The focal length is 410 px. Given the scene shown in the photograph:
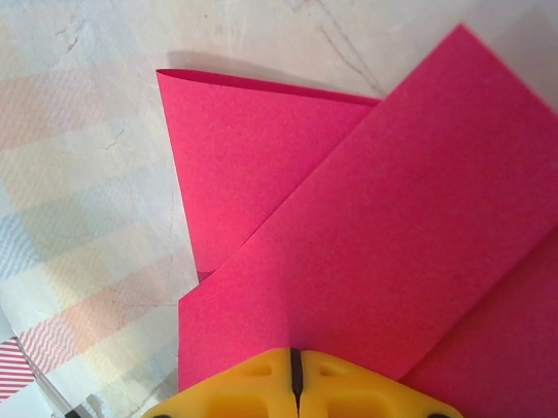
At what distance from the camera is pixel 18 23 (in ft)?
0.418

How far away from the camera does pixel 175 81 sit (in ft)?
0.263

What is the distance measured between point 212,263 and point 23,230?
0.199 metres

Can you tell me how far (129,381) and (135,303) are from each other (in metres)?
0.087

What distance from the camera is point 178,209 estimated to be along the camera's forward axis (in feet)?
0.343

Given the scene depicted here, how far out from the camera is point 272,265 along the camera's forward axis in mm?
85

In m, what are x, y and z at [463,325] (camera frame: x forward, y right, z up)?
(0.059, 0.028, -0.018)

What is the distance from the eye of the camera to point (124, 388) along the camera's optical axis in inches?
9.32

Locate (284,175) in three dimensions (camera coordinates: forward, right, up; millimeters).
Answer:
(72, 1, 6)

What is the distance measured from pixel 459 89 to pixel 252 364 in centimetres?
6.2

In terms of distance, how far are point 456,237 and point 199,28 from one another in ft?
0.184

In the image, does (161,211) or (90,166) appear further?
(90,166)

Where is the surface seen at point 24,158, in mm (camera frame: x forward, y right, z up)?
(184, -114, 23)

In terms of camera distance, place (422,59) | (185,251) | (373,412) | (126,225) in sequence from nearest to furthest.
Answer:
(422,59)
(373,412)
(185,251)
(126,225)

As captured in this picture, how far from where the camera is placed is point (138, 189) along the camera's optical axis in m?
0.117

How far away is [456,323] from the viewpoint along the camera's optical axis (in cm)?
6.0

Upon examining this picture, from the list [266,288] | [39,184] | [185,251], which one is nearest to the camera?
[266,288]

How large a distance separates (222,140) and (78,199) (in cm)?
10.1

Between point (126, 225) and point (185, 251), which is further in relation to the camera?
point (126, 225)

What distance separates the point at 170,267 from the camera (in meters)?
0.122

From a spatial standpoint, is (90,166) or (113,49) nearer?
(113,49)

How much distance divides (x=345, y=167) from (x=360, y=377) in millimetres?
39

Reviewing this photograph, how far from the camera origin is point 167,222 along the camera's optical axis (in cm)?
11.2
